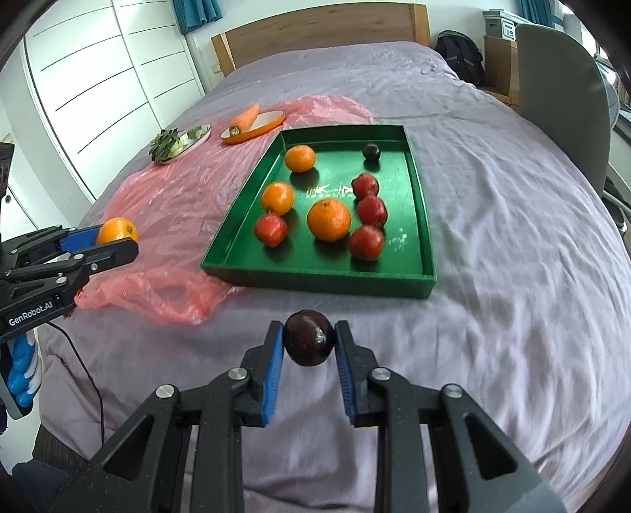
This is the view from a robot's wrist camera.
### What is the distance between the camera and the spot at (112, 365) in millimeters?
209 mm

### Estimate the camera's range to the spot at (249, 377). Give it in millimeters.
74 mm

### Please estimate how far the spot at (425, 79) lies from the spot at (136, 321). Give it in millimeters.
1138 mm

### What's the difference between how far the spot at (425, 79) is and how far the spot at (349, 268) is from the camera in millimeters?
446 mm

